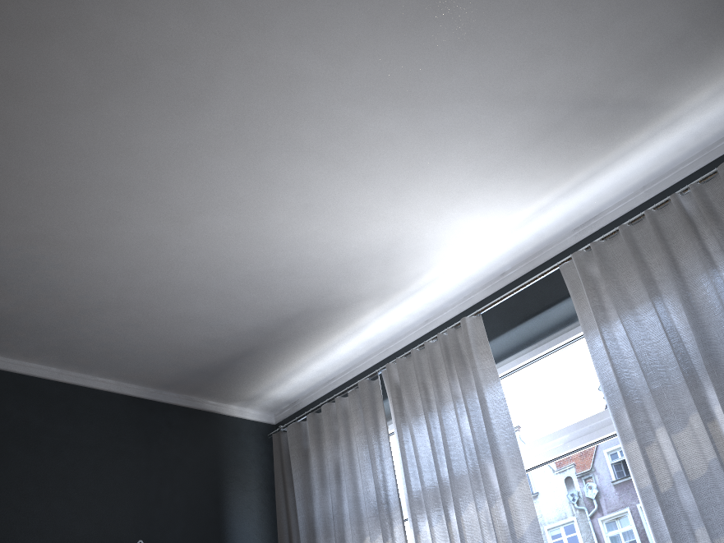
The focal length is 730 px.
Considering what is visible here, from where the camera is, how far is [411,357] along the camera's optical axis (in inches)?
144

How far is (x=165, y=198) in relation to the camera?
9.07 ft

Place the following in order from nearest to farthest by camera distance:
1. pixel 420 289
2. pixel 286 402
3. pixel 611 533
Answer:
1. pixel 611 533
2. pixel 420 289
3. pixel 286 402

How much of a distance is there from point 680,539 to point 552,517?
0.89 metres

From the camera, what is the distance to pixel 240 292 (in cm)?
339

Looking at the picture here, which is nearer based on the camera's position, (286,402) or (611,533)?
(611,533)

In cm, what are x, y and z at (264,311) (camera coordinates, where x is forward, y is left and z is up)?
(355, 48, -20)

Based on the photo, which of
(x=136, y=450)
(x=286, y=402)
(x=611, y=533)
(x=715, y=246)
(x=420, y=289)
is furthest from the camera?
(x=286, y=402)

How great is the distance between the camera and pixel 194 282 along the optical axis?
326cm

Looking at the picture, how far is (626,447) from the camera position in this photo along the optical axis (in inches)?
106

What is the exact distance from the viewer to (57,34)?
2.10m

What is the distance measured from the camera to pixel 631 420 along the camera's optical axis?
2661 millimetres

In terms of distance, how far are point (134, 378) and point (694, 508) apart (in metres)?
2.78

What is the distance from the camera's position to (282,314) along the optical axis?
360cm

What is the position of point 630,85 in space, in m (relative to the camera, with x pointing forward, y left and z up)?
(2.61, -0.95, 0.66)

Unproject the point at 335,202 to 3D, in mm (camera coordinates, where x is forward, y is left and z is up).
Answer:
(2928, 106, 278)

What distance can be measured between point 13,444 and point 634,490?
281cm

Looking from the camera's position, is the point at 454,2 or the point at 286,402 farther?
the point at 286,402

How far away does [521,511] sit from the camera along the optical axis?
2.92 m

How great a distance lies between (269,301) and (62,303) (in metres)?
0.93

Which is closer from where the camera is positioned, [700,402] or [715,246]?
[700,402]

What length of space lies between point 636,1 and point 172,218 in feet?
5.97

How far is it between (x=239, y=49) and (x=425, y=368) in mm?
1879
